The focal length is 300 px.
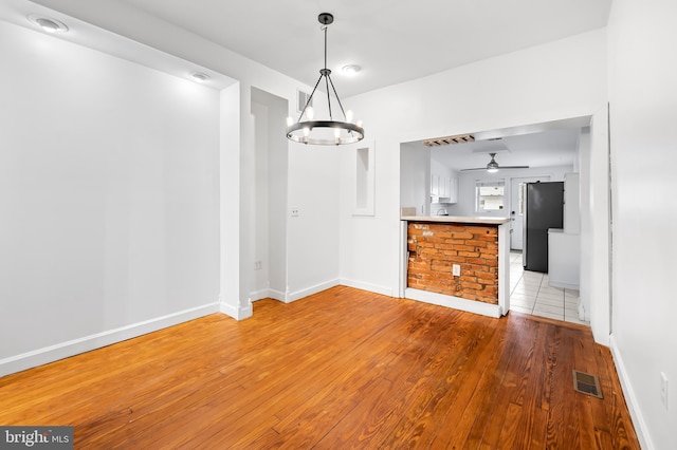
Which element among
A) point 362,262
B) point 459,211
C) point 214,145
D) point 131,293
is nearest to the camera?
point 131,293

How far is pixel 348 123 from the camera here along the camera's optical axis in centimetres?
249

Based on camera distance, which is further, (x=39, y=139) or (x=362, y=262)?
(x=362, y=262)

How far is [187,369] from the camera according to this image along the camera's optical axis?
2.37 metres

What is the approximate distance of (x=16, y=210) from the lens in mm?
2266

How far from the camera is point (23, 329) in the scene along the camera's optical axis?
2311 mm

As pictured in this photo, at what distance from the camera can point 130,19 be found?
2.52 metres

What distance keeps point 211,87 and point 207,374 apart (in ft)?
9.80

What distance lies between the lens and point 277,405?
193 cm

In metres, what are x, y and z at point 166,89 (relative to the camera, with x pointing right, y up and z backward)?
(-1.76, 1.39, -3.09)

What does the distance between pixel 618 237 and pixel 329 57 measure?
323 cm

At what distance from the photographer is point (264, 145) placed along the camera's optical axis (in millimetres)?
4137

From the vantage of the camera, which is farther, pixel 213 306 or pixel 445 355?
pixel 213 306

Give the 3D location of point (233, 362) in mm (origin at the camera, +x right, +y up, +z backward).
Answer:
(-858, -1125, -2463)

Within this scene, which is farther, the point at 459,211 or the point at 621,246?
the point at 459,211

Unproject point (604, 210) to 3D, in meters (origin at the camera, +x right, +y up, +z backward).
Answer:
(2.44, 0.13, -2.77)

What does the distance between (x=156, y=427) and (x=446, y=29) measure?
3.84m

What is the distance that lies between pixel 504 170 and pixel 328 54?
8706 millimetres

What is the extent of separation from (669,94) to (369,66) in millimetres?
2881

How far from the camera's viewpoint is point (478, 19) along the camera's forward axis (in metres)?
2.72

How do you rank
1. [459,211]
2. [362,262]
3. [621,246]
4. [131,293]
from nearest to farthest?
[621,246]
[131,293]
[362,262]
[459,211]

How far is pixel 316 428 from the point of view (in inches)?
68.0

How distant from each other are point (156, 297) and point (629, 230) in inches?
157
